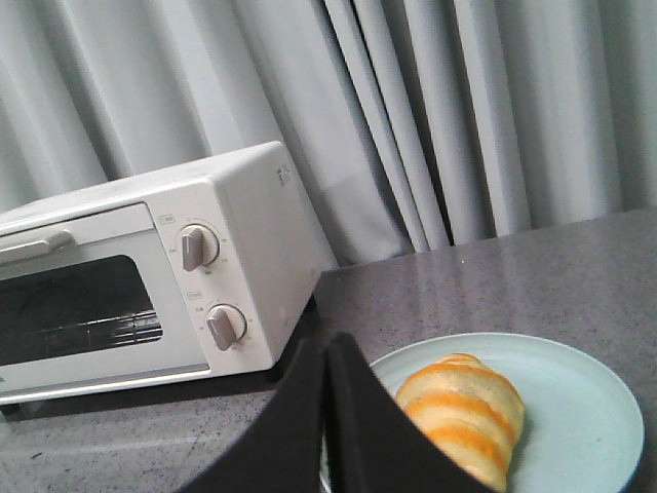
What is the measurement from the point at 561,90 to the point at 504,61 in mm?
80

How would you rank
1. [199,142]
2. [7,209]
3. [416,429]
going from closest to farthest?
[416,429], [199,142], [7,209]

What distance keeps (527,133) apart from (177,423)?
0.56 m

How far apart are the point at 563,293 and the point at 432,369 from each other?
0.750 feet

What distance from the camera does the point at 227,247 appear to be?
1.368 feet

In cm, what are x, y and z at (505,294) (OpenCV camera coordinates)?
(18.2, 6.1, 52.9)

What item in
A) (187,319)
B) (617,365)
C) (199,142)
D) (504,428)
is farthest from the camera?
(199,142)

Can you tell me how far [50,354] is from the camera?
20.21 inches

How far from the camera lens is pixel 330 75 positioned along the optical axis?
68.6 cm

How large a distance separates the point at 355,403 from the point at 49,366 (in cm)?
52.8

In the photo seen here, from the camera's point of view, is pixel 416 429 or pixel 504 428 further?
pixel 504 428

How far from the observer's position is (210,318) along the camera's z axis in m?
0.42

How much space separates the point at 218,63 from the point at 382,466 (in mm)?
682

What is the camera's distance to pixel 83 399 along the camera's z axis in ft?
1.82

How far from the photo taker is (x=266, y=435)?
0.241 feet

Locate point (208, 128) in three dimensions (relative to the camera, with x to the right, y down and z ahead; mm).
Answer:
(-176, -152, 718)

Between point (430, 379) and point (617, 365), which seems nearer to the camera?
point (430, 379)

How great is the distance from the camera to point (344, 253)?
0.79 m

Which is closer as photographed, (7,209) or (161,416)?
(161,416)

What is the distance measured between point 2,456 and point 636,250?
675 mm

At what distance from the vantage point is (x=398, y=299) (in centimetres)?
58.5

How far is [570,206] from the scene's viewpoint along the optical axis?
689mm

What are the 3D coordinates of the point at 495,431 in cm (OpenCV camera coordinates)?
(9.6, 11.5, 29.7)
